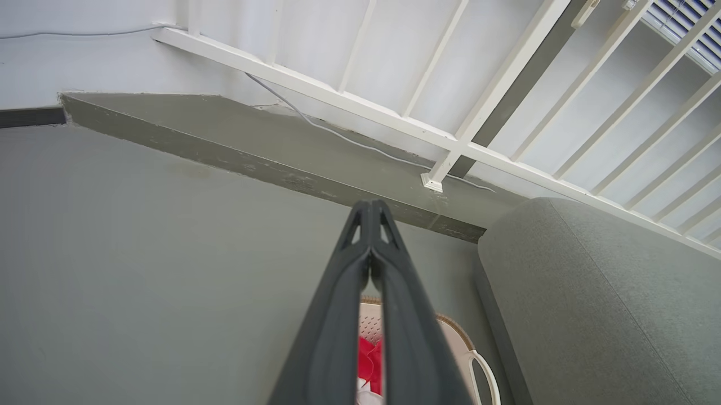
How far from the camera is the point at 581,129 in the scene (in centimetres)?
97.6

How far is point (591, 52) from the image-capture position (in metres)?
0.85

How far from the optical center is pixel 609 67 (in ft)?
2.74

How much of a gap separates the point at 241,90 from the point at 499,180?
102.8 cm

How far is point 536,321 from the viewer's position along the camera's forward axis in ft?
1.63

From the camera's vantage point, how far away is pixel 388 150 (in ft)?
3.32

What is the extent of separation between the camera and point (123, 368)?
1.231 ft

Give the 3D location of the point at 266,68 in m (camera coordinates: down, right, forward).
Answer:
(-0.316, -0.236, 0.695)

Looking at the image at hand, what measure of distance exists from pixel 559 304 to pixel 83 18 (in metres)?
1.08

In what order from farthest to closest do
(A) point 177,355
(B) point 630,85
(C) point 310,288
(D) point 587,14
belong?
(B) point 630,85
(D) point 587,14
(C) point 310,288
(A) point 177,355

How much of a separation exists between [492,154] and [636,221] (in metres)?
0.70

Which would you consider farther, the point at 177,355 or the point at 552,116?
the point at 552,116

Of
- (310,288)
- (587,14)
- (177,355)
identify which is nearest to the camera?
(177,355)

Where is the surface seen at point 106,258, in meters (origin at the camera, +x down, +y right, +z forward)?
(0.115, -0.448, 0.469)

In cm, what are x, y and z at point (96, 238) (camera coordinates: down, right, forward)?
(8.3, -48.3, 48.4)

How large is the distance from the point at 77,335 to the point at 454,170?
110.5cm

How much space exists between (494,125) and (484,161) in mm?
212

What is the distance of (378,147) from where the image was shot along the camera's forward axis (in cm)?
100.0

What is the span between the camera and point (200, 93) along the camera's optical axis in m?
0.82

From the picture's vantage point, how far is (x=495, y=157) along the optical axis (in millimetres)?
857

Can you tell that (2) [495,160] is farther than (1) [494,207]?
No

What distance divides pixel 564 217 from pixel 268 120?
0.81m
